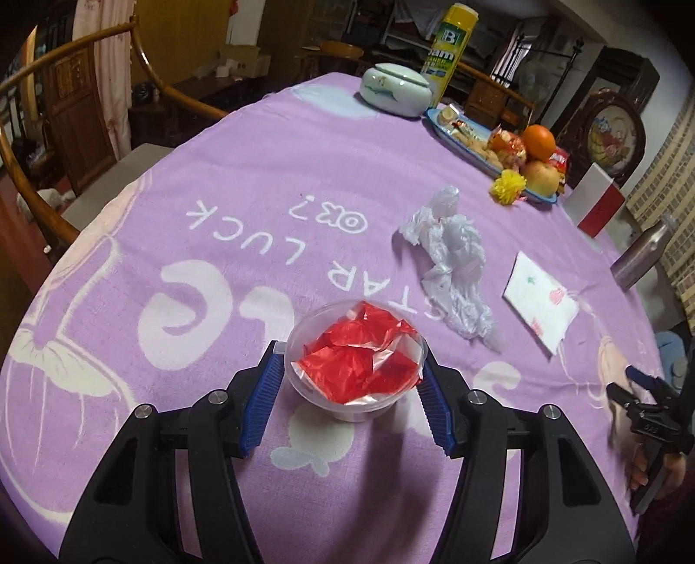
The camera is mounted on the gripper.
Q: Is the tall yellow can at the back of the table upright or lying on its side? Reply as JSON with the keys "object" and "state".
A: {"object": "tall yellow can", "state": "upright"}
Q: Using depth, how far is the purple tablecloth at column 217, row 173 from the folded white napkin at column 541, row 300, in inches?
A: 12.5 inches.
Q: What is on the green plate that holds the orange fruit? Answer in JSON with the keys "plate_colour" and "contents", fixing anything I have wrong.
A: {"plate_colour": "blue, not green", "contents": "fruit and packaged snacks"}
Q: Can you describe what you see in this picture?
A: My black and blue gripper is at a clear plastic cup with crumpled red wrapping inside, over a table with a purple patterned cloth that also holds a crumpled plastic bag, a white napkin, a plate of fruit and snacks, a lidded pot and a yellow can.
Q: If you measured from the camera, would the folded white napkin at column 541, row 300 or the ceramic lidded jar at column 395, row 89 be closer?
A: The folded white napkin.
